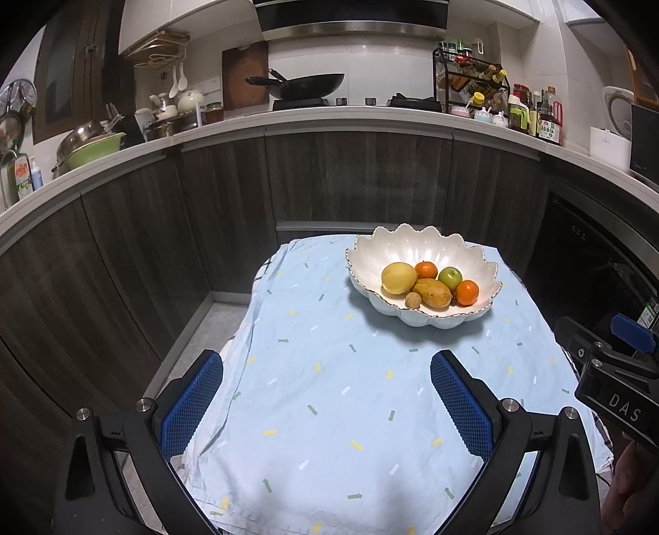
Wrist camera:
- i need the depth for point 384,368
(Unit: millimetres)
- ~323 mm
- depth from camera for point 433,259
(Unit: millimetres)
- ~512 mm
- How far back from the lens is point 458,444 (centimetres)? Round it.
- ~22 cm
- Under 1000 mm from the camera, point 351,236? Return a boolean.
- true
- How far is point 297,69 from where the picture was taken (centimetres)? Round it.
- ~94 cm
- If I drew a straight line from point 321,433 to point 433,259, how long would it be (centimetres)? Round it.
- ~42 cm
